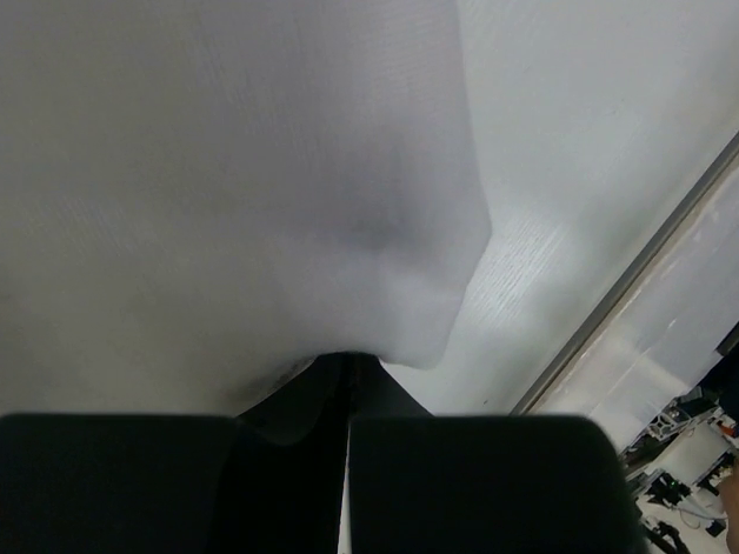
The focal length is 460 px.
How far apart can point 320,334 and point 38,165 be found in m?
0.083

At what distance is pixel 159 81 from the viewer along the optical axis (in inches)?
2.88

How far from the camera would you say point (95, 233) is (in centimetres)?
8.6

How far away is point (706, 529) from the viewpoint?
2.602m

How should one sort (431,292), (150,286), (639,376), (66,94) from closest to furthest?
(66,94), (150,286), (431,292), (639,376)

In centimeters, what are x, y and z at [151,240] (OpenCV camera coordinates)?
(-4.5, -0.7, 9.4)

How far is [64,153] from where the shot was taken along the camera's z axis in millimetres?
72

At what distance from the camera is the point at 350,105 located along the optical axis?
0.337 feet

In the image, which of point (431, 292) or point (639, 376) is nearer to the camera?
point (431, 292)

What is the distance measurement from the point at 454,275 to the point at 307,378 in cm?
8.0

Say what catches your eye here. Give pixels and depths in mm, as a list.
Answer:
- clothes (231,169): 89 mm

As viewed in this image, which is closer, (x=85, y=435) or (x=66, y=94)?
(x=85, y=435)

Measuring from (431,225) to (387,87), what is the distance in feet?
0.154

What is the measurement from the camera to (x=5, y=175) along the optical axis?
2.74 inches

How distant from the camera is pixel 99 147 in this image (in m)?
0.074

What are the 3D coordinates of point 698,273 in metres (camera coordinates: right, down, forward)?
(0.241, -0.003, 0.335)

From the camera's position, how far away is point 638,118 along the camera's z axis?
0.175m

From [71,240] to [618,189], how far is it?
20.3 cm
